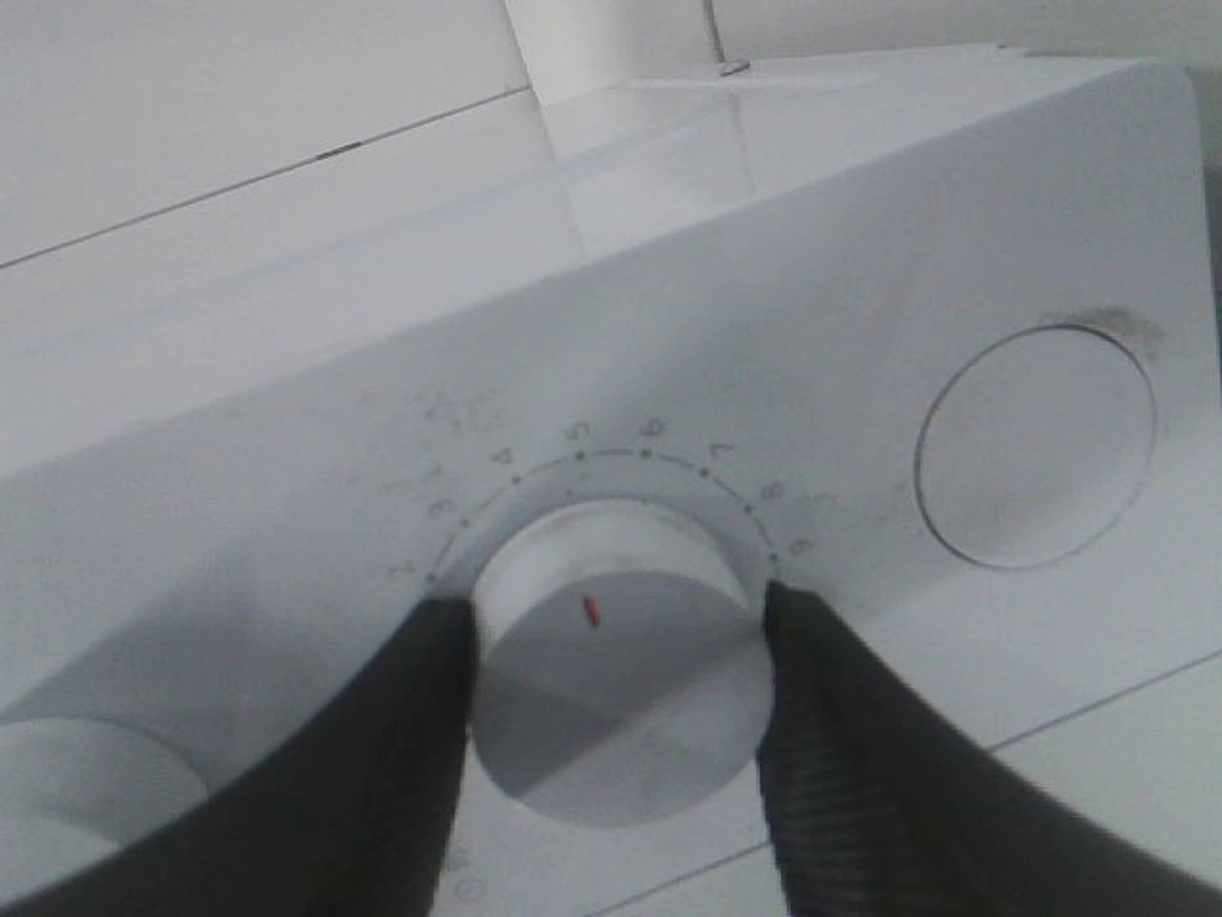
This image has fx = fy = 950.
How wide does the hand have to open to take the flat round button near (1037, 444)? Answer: approx. 1.4 inches
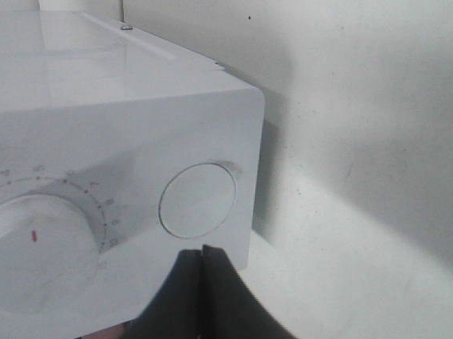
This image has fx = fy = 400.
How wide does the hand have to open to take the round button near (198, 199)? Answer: approx. 1.4 inches
